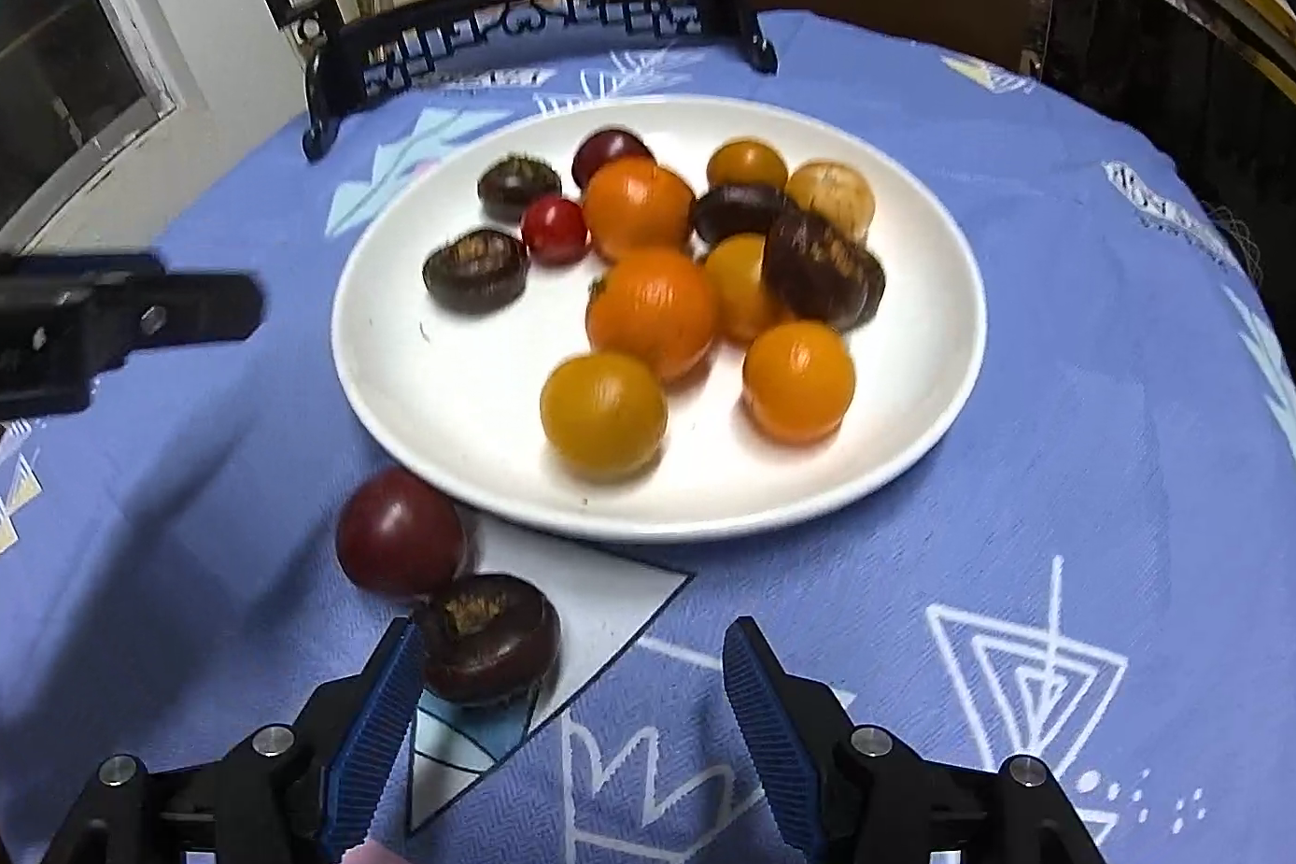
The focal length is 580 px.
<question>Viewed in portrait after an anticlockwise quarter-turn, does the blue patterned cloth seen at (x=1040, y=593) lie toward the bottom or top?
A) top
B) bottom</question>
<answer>A</answer>
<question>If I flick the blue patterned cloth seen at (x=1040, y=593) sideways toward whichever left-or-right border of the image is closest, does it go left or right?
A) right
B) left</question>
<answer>A</answer>
